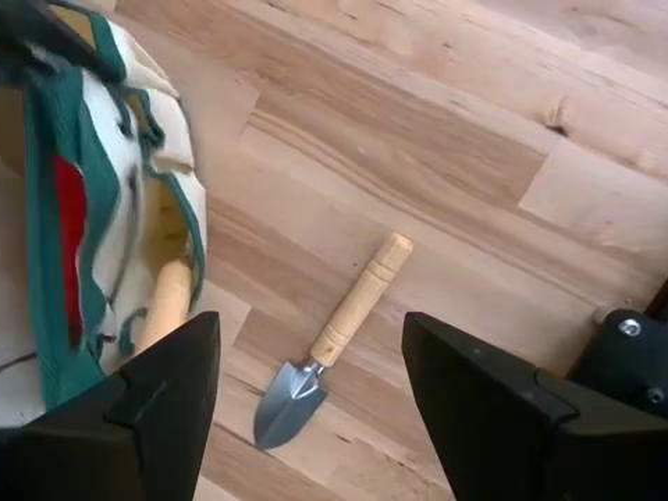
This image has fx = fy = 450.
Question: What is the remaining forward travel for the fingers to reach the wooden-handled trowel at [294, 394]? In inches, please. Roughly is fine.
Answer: About 6 in.

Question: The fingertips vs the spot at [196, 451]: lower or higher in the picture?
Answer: Higher.

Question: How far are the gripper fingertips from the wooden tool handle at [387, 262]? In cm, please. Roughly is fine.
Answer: About 16 cm.

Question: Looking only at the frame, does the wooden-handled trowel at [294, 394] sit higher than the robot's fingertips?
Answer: No.

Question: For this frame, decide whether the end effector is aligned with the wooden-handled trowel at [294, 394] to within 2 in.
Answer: No.

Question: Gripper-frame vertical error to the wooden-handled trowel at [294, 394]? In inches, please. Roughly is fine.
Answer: Down 5 in.

